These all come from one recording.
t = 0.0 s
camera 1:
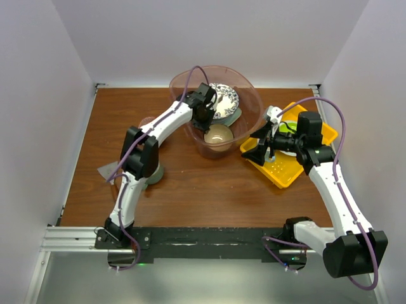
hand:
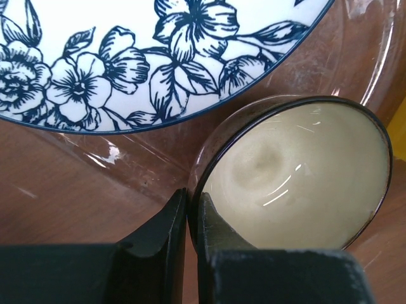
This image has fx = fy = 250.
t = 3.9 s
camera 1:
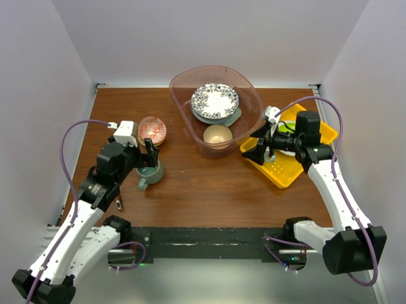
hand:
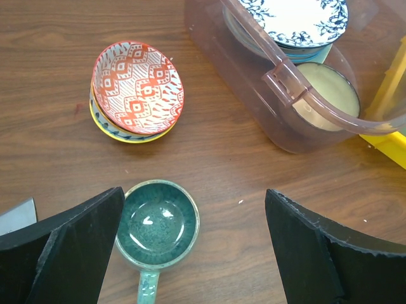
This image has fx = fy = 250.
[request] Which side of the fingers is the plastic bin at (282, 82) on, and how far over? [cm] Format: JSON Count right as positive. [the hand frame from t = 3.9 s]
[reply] {"right_cm": 9.3}
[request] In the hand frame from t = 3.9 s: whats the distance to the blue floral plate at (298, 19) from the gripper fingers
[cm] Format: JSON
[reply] {"estimate_cm": 41.7}
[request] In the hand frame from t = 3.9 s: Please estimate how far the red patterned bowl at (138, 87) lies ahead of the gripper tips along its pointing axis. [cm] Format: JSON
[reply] {"estimate_cm": 22.2}
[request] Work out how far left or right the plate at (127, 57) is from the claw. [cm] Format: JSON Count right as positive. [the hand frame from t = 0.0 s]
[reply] {"right_cm": -2.6}
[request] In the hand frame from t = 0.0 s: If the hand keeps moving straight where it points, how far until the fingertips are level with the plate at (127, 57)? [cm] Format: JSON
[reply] {"estimate_cm": 2.2}
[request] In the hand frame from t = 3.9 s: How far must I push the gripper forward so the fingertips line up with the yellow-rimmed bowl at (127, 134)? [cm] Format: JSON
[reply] {"estimate_cm": 14.4}
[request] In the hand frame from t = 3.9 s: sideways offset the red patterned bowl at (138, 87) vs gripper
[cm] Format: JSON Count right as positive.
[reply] {"right_cm": -8.8}
